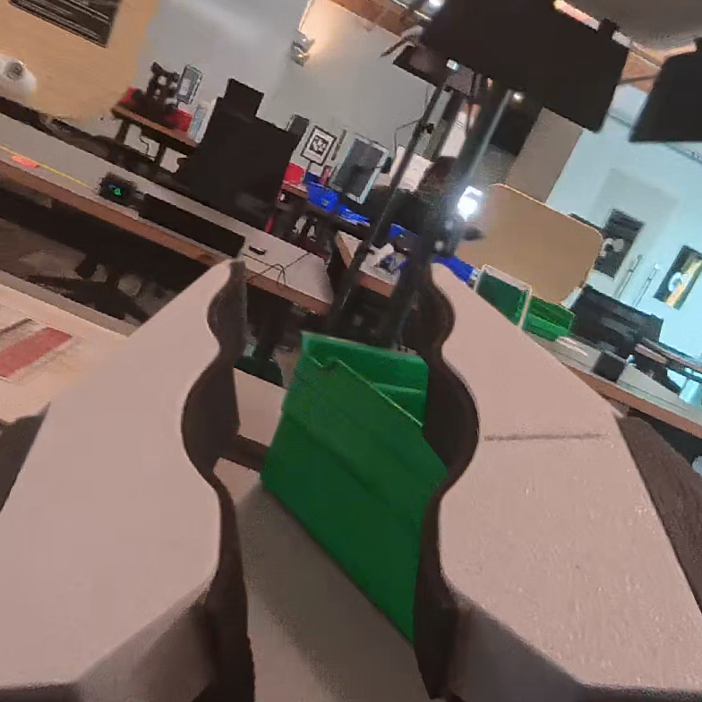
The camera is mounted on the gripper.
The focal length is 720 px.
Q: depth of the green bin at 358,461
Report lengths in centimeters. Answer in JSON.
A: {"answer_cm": 40.5}
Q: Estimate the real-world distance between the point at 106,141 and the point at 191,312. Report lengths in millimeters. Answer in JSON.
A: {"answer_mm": 3439}
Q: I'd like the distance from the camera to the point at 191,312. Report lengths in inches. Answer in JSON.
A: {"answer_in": 4.6}
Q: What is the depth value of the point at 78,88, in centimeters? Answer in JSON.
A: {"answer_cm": 51.4}
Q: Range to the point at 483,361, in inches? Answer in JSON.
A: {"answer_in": 4.2}
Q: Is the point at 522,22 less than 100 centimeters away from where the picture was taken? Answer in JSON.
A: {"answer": true}
